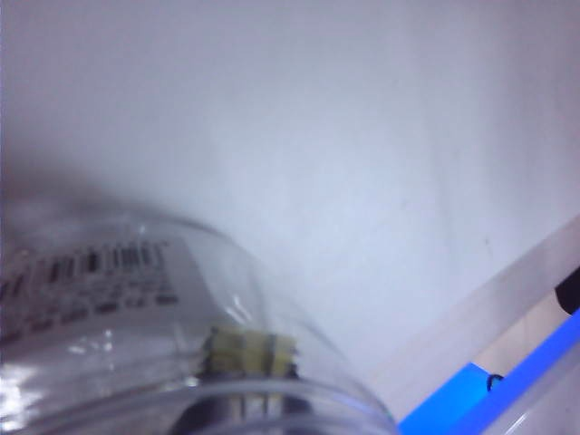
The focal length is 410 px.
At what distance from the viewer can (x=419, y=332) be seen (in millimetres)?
179

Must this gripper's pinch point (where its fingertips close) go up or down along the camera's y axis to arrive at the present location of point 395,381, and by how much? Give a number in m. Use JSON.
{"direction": "down", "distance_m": 0.075}

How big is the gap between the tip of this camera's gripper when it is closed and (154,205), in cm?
4.9

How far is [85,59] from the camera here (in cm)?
8.4

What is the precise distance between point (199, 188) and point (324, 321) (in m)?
0.069

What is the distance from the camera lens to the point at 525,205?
185 millimetres

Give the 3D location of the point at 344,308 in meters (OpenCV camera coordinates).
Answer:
(0.017, 0.033, 0.149)

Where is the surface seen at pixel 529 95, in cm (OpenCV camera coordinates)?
(8.9, -4.7, 15.9)

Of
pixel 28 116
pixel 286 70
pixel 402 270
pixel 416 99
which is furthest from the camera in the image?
pixel 402 270

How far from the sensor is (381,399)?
0.931 ft

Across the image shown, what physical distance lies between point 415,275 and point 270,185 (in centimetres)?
7.9

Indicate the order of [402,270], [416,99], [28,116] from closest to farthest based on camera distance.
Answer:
1. [28,116]
2. [416,99]
3. [402,270]

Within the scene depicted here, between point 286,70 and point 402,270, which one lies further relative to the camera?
point 402,270

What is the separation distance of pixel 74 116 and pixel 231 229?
47mm

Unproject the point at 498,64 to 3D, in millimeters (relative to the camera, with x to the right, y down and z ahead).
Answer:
(70, -54, 145)

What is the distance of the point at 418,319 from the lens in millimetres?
175

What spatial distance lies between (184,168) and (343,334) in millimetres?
88

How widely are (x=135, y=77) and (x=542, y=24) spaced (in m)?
0.143

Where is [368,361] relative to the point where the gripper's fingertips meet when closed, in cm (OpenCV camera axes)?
(3.8, 2.0, 7.3)

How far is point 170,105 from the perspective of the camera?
0.313 ft

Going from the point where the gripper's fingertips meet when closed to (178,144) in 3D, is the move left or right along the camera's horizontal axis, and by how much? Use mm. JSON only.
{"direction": "left", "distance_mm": 20}

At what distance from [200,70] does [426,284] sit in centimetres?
12.2

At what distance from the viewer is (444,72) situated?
5.26 inches

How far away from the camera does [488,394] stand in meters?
0.405

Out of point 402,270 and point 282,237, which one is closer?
point 282,237

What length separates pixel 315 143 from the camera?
0.389 feet

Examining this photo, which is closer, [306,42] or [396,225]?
[306,42]
